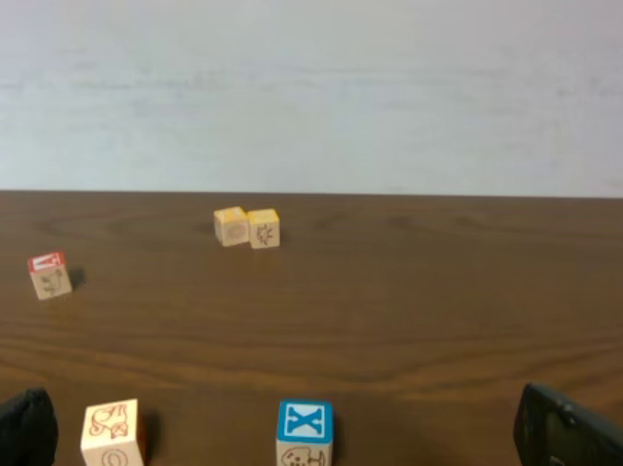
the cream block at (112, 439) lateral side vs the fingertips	left
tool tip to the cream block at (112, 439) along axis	12 centimeters
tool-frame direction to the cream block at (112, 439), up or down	down
